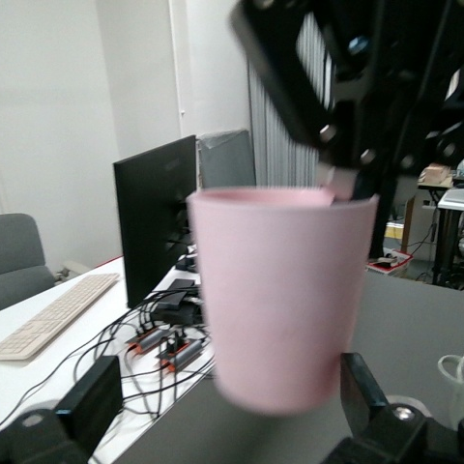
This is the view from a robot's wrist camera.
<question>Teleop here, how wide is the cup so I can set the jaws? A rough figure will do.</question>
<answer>~0.06 m</answer>
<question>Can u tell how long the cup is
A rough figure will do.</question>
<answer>~0.10 m</answer>
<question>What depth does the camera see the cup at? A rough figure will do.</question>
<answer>~0.13 m</answer>
